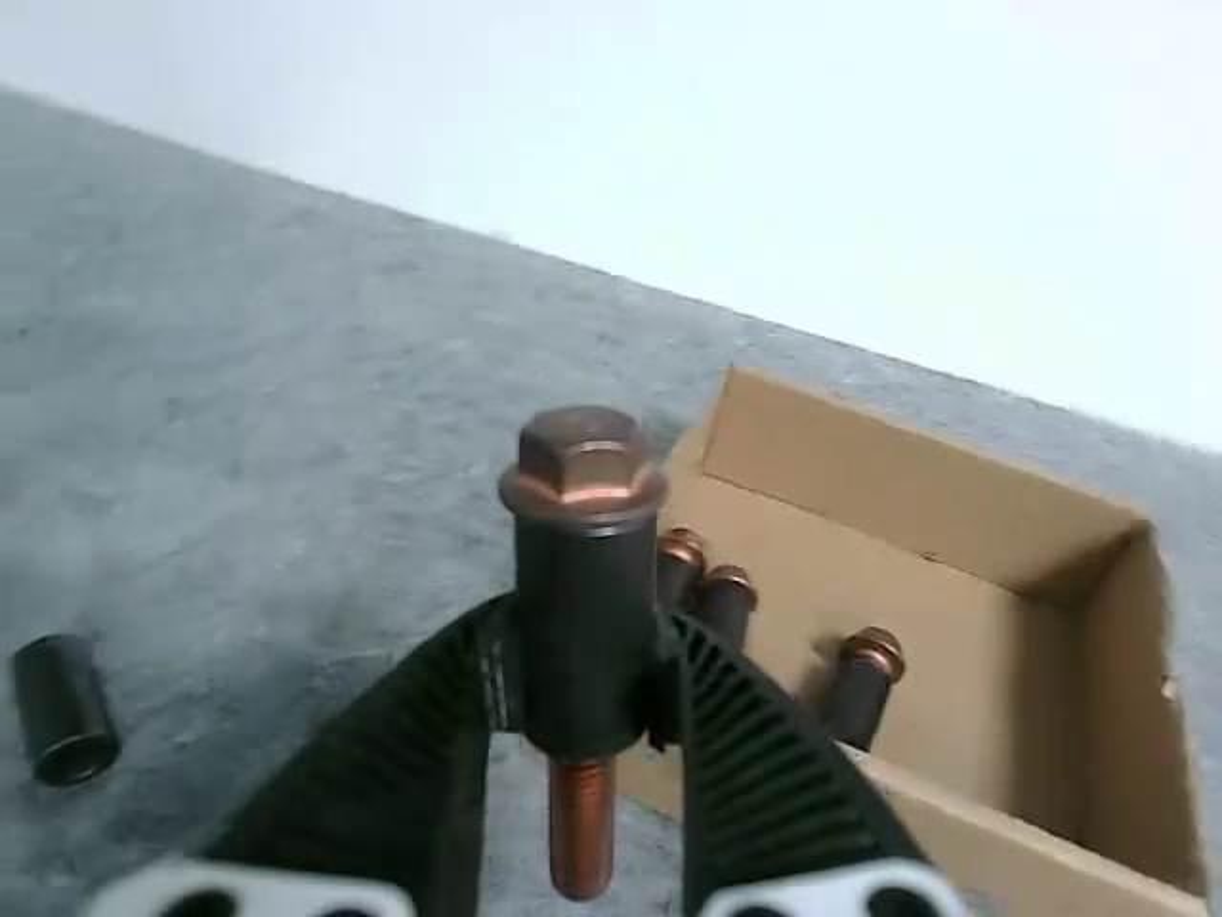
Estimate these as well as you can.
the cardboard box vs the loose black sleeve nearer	the loose black sleeve
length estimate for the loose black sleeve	37mm
